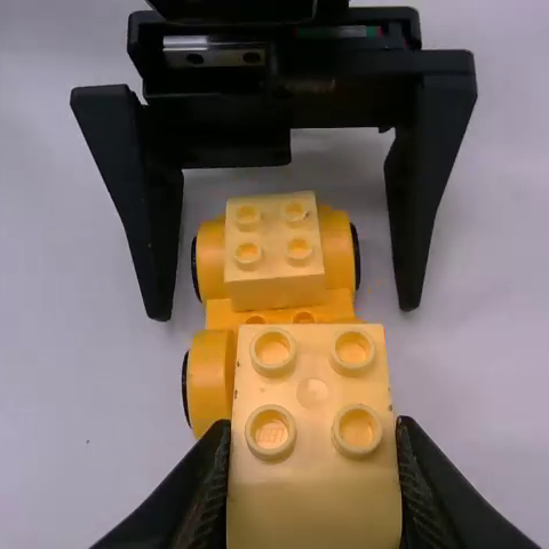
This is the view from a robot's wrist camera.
Please tell me the depth of the yellow block located at [313, 475] as seen from the camera. A rough figure will do. Spell it out.
=> eight centimetres
